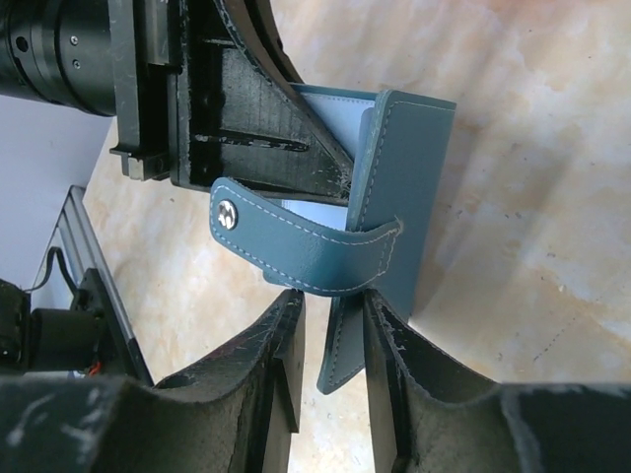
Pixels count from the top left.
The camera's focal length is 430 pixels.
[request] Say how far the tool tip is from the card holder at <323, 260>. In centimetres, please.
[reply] The fingertips are 2.8 centimetres from the card holder at <323, 260>.
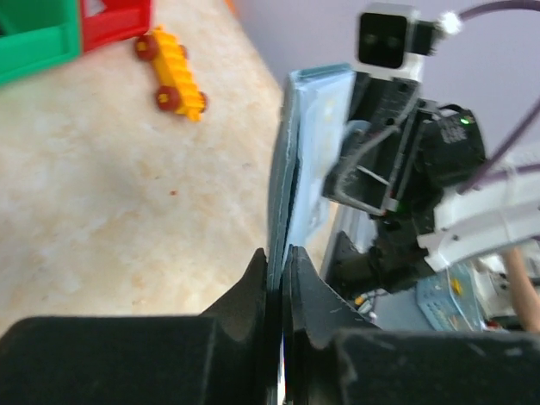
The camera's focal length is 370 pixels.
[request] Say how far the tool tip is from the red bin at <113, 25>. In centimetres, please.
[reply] The fingertips are 31.5 centimetres from the red bin at <113, 25>.
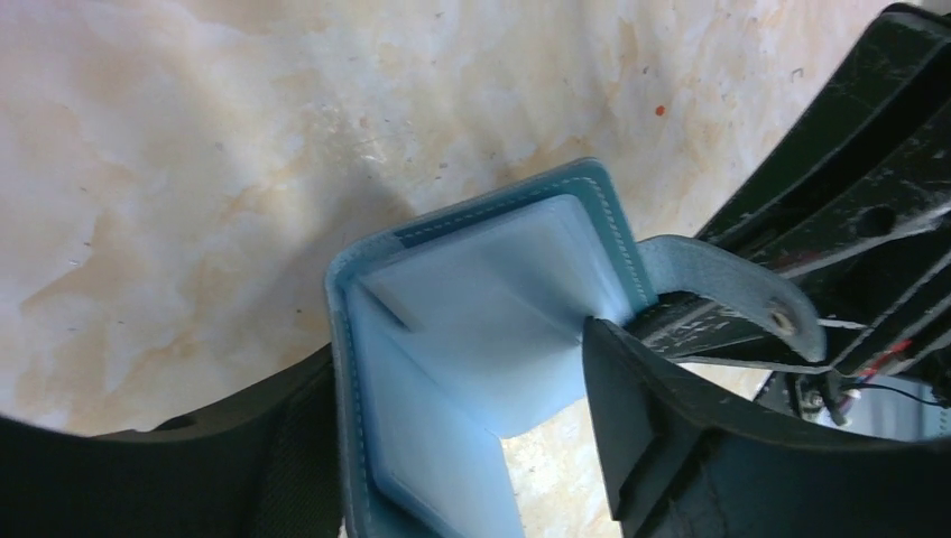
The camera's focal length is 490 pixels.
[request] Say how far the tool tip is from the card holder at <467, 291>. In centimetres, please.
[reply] The fingertips are 1.5 centimetres from the card holder at <467, 291>.
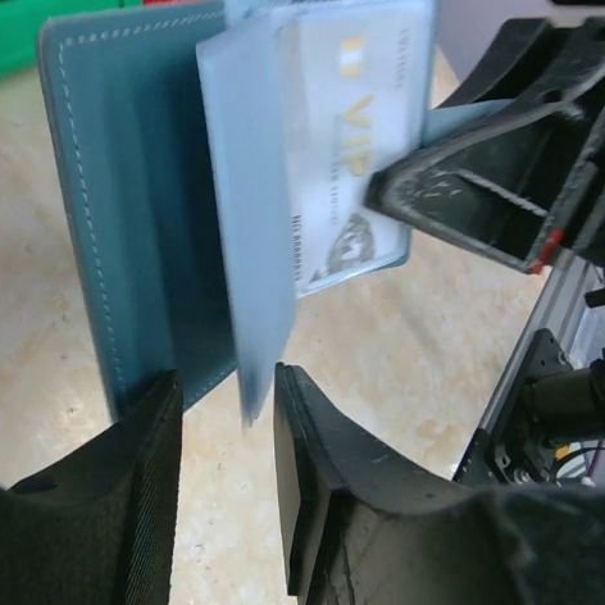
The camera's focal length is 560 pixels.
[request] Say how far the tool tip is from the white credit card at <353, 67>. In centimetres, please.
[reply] The fingertips are 10.2 centimetres from the white credit card at <353, 67>.
